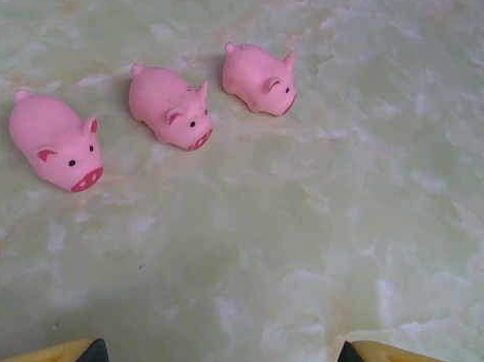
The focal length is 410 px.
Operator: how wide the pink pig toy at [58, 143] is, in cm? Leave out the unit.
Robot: 4
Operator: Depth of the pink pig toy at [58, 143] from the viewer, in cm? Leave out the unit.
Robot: 17
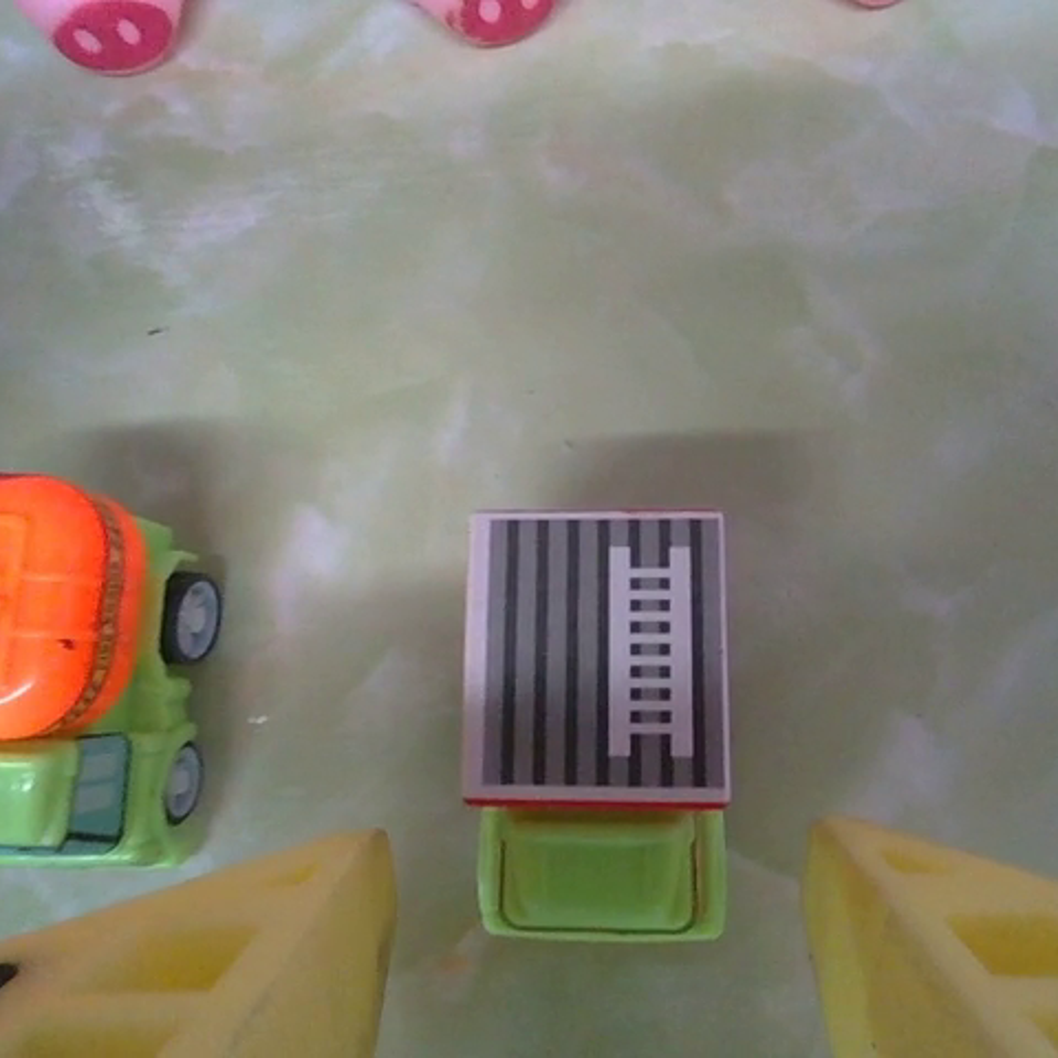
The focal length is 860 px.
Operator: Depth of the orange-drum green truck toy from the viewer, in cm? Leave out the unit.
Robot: 9
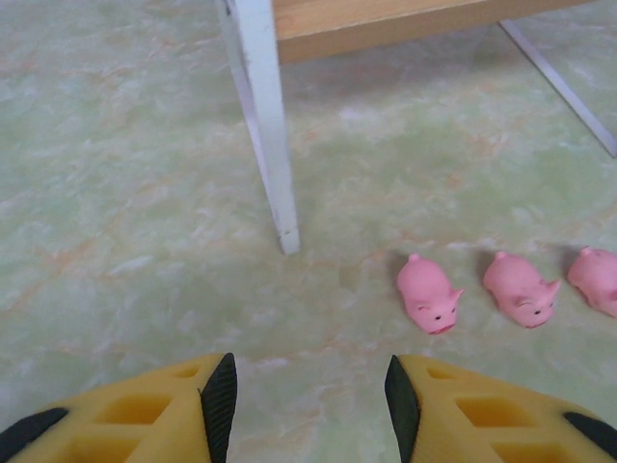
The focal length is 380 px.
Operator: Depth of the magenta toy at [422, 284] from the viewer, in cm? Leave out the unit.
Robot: 23
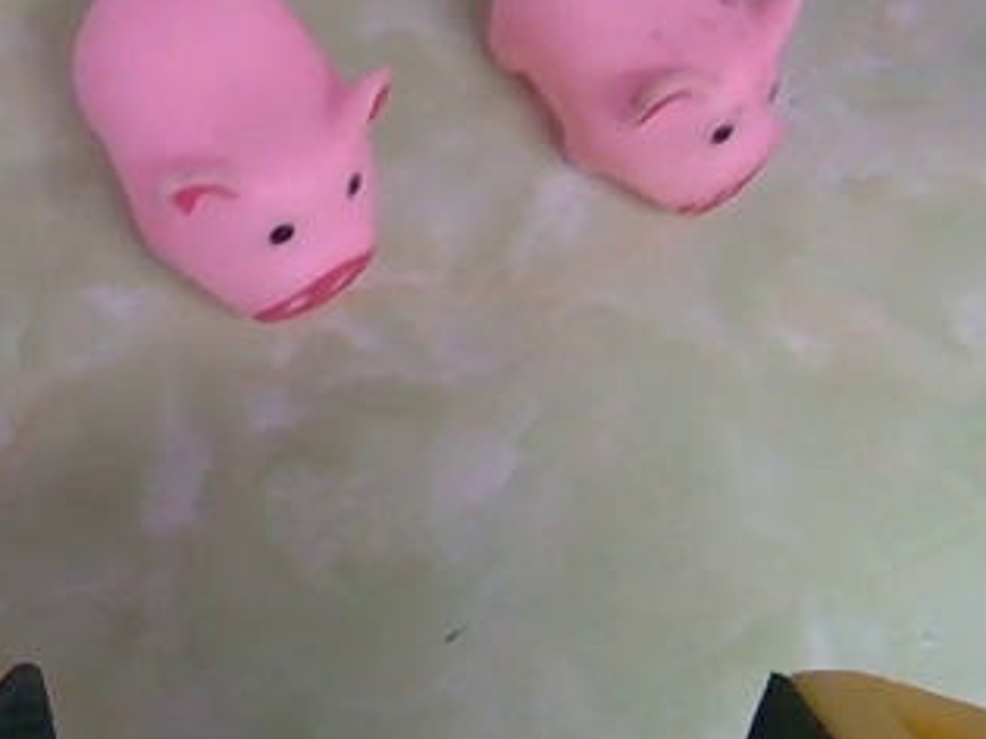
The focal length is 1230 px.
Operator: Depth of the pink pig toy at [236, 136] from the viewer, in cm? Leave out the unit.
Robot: 14
